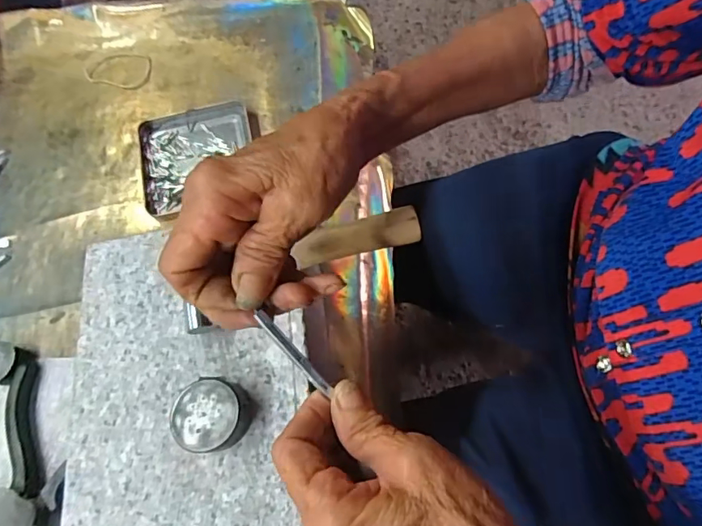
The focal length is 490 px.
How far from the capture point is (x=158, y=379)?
12.37 inches

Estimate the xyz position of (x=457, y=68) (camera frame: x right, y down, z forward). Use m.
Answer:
(0.062, -0.112, 0.269)

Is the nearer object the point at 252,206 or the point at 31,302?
the point at 252,206

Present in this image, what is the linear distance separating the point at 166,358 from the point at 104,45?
35.3 centimetres

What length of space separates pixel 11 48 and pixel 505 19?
0.50 m

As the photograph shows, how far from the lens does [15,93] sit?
1.684ft

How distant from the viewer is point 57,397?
0.40 meters

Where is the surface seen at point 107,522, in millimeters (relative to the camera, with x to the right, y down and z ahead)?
(-129, 140, 294)

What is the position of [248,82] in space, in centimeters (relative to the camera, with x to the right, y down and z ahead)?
(-9.5, -17.3, 47.6)

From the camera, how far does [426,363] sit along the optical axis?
35.16 inches

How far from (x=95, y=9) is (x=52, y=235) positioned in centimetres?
23.4

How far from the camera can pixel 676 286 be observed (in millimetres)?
262

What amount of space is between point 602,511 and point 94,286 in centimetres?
37.8

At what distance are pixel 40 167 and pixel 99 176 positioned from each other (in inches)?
2.31

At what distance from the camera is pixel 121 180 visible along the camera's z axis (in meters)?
0.46

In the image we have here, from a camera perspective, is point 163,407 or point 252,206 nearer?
point 252,206

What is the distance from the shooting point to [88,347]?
32.9 centimetres

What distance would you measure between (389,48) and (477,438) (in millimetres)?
969

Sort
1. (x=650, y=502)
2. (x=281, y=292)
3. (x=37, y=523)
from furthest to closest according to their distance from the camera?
1. (x=37, y=523)
2. (x=650, y=502)
3. (x=281, y=292)

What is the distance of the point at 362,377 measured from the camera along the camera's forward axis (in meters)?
0.38

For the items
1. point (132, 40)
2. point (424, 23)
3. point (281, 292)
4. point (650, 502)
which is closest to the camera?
point (281, 292)

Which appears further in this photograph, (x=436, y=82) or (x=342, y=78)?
(x=342, y=78)

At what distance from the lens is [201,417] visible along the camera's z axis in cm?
28.2
